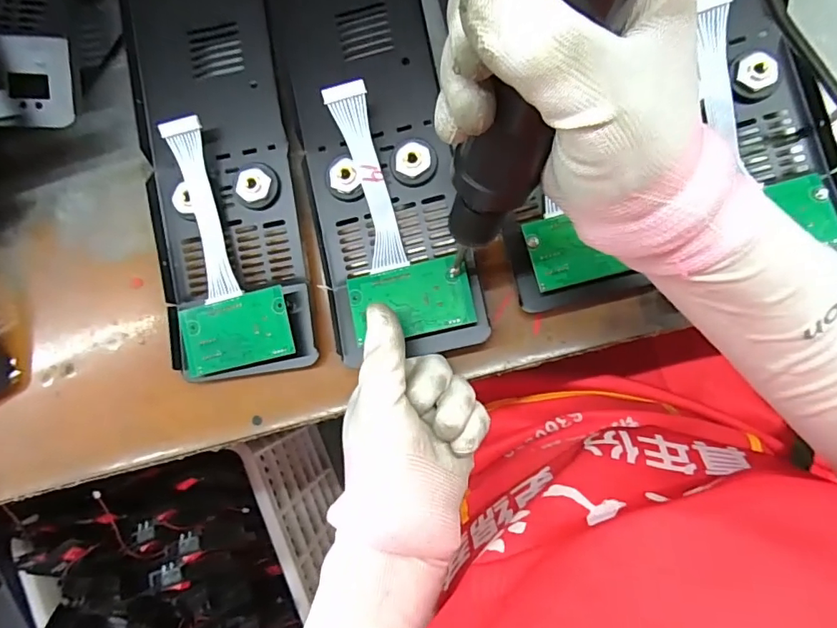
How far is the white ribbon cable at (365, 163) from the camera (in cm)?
31.3
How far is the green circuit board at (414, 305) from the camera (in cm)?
30.9
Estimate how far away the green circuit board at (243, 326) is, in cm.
32.3
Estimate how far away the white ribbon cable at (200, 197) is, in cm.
32.5
